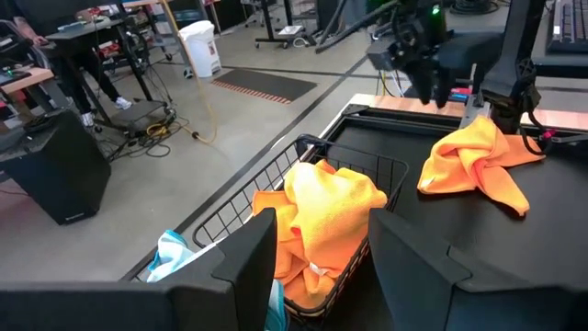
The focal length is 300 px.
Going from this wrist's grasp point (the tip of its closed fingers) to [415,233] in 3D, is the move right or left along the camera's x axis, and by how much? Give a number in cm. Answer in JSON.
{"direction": "right", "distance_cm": 2.3}

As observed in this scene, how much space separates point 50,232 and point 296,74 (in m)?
2.867

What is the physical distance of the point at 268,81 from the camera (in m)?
3.637

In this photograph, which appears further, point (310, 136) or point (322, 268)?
point (310, 136)

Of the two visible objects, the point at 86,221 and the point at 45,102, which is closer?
the point at 86,221

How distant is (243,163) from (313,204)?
78.18 inches

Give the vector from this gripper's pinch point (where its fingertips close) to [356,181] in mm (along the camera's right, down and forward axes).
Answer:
(76, 0, 319)

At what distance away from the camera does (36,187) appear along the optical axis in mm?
1850

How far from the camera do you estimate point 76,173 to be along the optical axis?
2028 millimetres

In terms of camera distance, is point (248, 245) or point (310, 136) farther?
point (310, 136)

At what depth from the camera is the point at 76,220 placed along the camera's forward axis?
6.778ft

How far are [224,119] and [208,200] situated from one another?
3.936 ft

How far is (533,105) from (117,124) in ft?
10.846

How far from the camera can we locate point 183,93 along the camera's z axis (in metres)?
3.745

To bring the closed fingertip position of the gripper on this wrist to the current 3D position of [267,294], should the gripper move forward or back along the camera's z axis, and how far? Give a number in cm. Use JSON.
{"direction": "back", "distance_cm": 2.2}

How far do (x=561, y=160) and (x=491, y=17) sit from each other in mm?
576

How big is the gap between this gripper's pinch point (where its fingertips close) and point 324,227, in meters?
0.281

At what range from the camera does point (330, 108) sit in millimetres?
2824

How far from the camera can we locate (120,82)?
3914 mm

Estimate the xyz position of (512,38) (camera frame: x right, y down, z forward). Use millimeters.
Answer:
(381, -230, 521)

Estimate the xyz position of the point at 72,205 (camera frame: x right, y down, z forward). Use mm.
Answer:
(-1524, 252, 2000)

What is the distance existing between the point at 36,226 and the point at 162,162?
958mm

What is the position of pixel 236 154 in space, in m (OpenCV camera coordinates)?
(-0.495, -0.111, 2.456)

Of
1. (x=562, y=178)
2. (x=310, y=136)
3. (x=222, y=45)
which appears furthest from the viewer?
(x=222, y=45)

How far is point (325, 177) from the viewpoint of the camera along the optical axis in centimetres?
43.9

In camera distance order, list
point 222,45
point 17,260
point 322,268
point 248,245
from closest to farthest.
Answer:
point 248,245 → point 322,268 → point 17,260 → point 222,45

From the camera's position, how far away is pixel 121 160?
2.683 meters
